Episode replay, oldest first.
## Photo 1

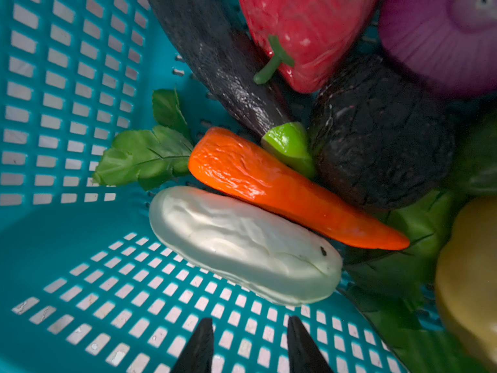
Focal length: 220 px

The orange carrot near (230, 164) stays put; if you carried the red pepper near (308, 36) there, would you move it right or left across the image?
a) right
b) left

b) left

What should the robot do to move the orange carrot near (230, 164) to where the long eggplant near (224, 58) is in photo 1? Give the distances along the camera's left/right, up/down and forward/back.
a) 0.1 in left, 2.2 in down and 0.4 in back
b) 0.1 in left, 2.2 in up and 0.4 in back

b) 0.1 in left, 2.2 in up and 0.4 in back

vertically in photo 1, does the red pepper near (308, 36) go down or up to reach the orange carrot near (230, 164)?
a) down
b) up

a) down

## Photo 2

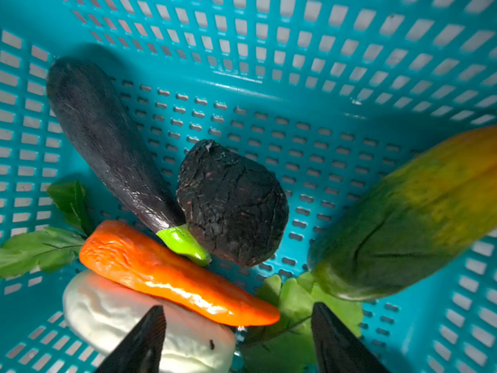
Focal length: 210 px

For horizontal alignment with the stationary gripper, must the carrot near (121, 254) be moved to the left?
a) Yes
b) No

b) No

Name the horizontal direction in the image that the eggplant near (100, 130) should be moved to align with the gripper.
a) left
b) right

b) right

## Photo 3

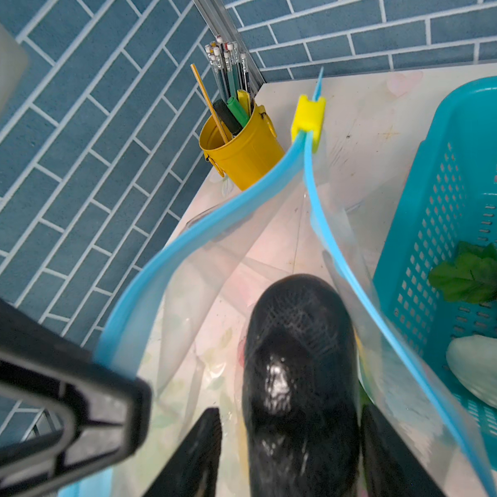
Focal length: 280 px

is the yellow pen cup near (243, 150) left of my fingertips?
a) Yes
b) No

a) Yes

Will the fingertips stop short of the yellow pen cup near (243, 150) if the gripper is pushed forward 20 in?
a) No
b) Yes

a) No

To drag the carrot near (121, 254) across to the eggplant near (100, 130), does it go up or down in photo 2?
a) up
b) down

a) up

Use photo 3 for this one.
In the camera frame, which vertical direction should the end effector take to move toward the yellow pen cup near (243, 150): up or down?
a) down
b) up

b) up

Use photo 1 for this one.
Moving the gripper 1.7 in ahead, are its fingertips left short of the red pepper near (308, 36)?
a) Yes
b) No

a) Yes

